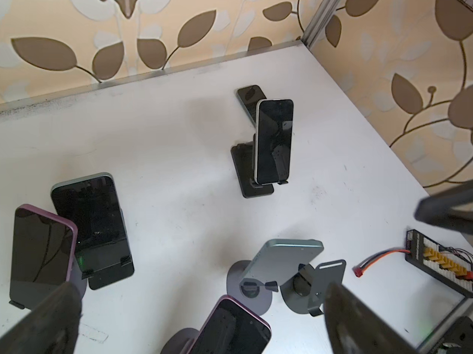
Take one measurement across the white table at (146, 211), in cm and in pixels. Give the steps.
Physical size ~ 49.0 cm
Edges: (130, 83), (163, 345)
Size in the image = sqrt((163 - 130)**2 + (345 - 83)**2) = 264 px
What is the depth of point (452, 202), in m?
0.153
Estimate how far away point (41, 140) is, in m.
0.492
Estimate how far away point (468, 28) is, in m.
0.525
